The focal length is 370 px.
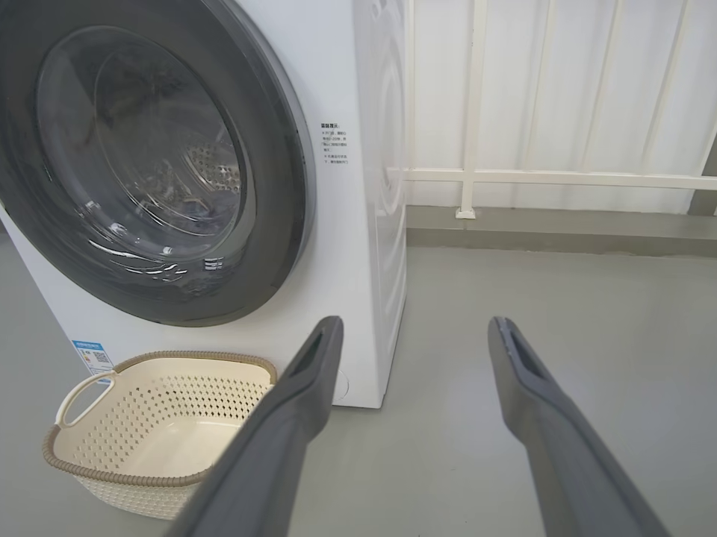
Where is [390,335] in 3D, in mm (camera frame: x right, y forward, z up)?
(61, 667, -124)

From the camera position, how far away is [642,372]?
24.68 inches

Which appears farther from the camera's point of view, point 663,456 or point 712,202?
point 712,202

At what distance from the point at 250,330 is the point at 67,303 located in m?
0.309

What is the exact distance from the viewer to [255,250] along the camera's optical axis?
0.460 meters

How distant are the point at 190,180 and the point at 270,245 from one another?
0.479 ft

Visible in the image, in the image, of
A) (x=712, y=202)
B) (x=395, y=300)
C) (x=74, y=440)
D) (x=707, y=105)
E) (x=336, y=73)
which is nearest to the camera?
(x=336, y=73)

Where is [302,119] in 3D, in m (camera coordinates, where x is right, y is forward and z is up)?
(-0.059, 0.408, 0.162)

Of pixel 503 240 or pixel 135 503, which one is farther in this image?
pixel 503 240

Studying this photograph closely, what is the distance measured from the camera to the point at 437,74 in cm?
103.5

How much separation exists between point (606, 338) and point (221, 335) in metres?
0.755

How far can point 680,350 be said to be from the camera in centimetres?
66.4

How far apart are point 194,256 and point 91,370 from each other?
37.3cm

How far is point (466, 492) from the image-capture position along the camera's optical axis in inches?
18.95

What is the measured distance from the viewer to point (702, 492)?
0.425 metres

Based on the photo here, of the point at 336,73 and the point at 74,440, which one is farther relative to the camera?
the point at 74,440

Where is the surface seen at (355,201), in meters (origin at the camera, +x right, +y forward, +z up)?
(-0.002, 0.443, 0.079)

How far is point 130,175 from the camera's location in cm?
52.3

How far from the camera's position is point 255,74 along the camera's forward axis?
0.366 m

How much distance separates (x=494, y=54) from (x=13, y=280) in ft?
5.084

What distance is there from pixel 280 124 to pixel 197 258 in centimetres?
23.5

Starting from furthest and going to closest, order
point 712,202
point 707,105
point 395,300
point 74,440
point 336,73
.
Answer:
1. point 712,202
2. point 707,105
3. point 395,300
4. point 74,440
5. point 336,73

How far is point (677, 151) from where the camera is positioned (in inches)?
38.69
